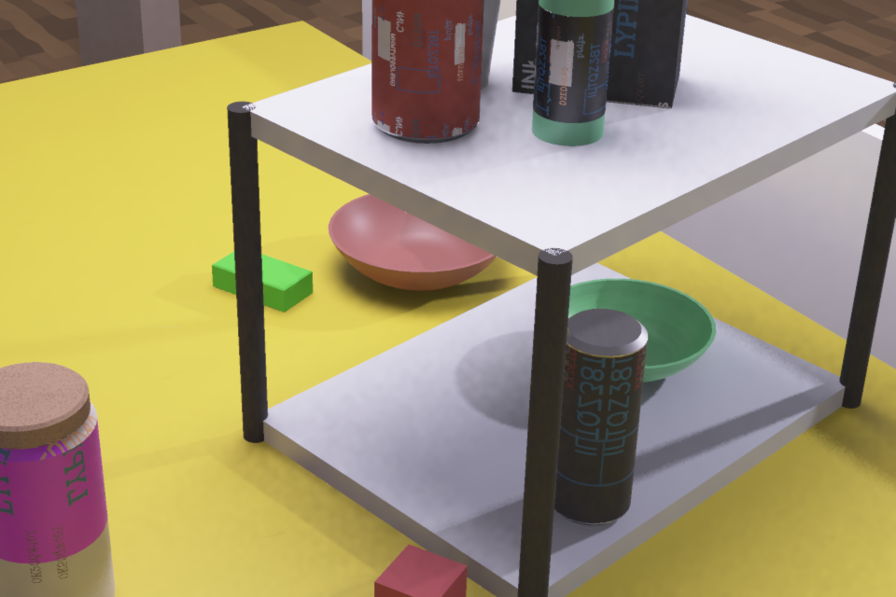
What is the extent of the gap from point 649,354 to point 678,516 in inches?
6.71

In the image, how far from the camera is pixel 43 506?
0.868 m

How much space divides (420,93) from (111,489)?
0.348 meters

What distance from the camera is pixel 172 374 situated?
1.172 m

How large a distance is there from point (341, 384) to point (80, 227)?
362mm

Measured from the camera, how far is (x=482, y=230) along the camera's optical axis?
33.77 inches

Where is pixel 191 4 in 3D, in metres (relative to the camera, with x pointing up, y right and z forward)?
(0.726, -0.631, 3.875)

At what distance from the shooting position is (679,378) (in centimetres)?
115.3

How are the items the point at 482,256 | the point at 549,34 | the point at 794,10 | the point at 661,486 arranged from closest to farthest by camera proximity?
1. the point at 549,34
2. the point at 661,486
3. the point at 482,256
4. the point at 794,10

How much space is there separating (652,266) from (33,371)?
1.994 feet

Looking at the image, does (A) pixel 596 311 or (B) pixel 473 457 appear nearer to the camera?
(A) pixel 596 311

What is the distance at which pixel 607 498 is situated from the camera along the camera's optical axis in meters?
0.986

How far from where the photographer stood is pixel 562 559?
97.1cm

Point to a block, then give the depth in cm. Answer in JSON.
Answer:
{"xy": [277, 281], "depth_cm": 125.3}

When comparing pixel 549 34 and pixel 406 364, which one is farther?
pixel 406 364

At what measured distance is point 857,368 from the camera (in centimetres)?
113.8

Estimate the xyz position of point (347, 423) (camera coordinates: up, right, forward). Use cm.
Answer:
(-8.7, -7.0, 109.2)

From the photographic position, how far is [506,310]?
1232mm
